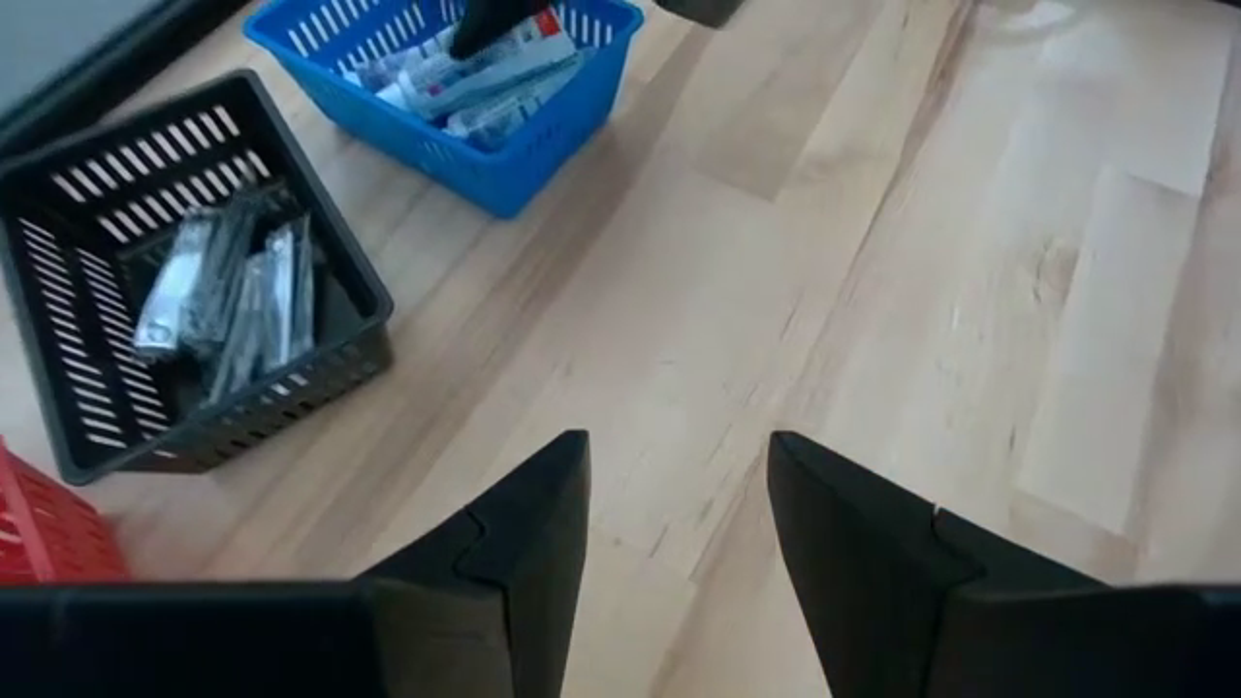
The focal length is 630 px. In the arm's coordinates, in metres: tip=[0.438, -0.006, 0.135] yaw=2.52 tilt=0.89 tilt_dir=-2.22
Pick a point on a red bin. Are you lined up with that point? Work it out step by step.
Red bin: at (59, 543)
Where the gripper would land if lowered vertically: (644, 603)
Gap right in the picture ≈ -0.187 m
Gap up in the picture ≈ 0.011 m
Picture right, in the arm's axes = (cos(yaw), sin(yaw)) = (cos(2.52), sin(2.52)) = (-0.813, 0.582)
Picture up, in the arm's axes = (-sin(yaw), cos(yaw)) = (-0.582, -0.813)
Move = gap right × picture right + gap up × picture up = -0.187 × (-0.813, 0.582) + 0.011 × (-0.582, -0.813) = (0.146, -0.118) m
Goal = tip + move = (0.438, -0.006) + (0.146, -0.118) = (0.584, -0.124) m
Distance to move = √(0.146² + (-0.118)²) = 0.188 m
Lined up (within 0.02 m)? 0.188 ≥ 0.02, so no
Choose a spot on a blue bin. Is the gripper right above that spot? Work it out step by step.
Blue bin: at (320, 35)
Where the gripper would land if lowered vertically: (644, 603)
Gap right in the picture ≈ -0.159 m
Gap up in the picture ≈ 0.258 m
Picture right, in the arm's axes = (cos(yaw), sin(yaw)) = (cos(2.52), sin(2.52)) = (-0.813, 0.582)
Picture up, in the arm's axes = (-sin(yaw), cos(yaw)) = (-0.582, -0.813)
Move = gap right × picture right + gap up × picture up = -0.159 × (-0.813, 0.582) + 0.258 × (-0.582, -0.813) = (-0.021, -0.302) m
Goal = tip + move = (0.438, -0.006) + (-0.021, -0.302) = (0.417, -0.308) m
Distance to move = √((-0.021)² + (-0.302)²) = 0.303 m
Lined up (within 0.02 m)? 0.303 ≥ 0.02, so no
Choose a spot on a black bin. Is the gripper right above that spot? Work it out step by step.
Black bin: at (97, 194)
Where the gripper would land if lowered vertically: (644, 603)
Gap right in the picture ≈ -0.239 m
Gap up in the picture ≈ 0.162 m
Picture right, in the arm's axes = (cos(yaw), sin(yaw)) = (cos(2.52), sin(2.52)) = (-0.813, 0.582)
Picture up, in the arm's axes = (-sin(yaw), cos(yaw)) = (-0.582, -0.813)
Move = gap right × picture right + gap up × picture up = -0.239 × (-0.813, 0.582) + 0.162 × (-0.582, -0.813) = (0.100, -0.271) m
Goal = tip + move = (0.438, -0.006) + (0.100, -0.271) = (0.538, -0.277) m
Distance to move = √(0.100² + (-0.271)²) = 0.289 m
Lined up (within 0.02 m)? 0.289 ≥ 0.02, so no
